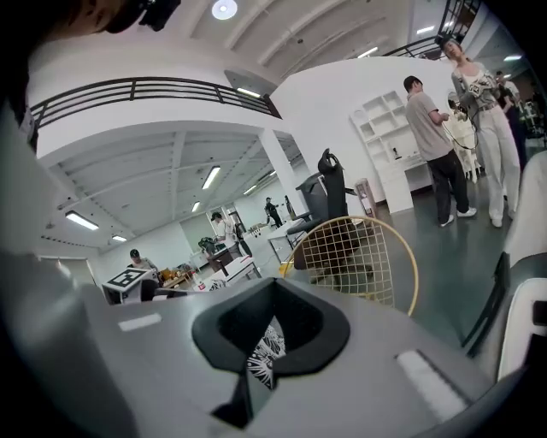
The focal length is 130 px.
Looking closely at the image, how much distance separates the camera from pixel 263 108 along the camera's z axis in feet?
8.701

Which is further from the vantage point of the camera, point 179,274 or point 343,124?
point 179,274

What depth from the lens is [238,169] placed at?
12.654ft

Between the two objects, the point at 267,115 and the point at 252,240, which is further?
the point at 252,240

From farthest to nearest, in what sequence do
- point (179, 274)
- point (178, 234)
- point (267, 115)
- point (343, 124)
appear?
point (178, 234) → point (179, 274) → point (267, 115) → point (343, 124)

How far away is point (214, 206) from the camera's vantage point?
525.9 cm

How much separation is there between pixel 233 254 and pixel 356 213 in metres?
2.375

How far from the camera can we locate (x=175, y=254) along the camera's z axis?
442.0 centimetres

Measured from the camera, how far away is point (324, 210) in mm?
1539

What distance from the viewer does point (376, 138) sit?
1.625m

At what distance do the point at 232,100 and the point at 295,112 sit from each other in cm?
138.8

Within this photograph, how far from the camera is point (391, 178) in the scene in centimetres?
148.6

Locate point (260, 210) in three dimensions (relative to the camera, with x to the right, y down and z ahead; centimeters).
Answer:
(-71.3, -25.8, 561.8)

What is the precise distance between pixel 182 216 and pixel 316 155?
5577 millimetres

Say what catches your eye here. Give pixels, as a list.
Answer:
- cushion [264,356]
- gold chair [358,256]

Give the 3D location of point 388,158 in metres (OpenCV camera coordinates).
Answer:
(1.860, -0.965, 1.637)

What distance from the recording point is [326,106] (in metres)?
1.978

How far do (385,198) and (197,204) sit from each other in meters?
5.562
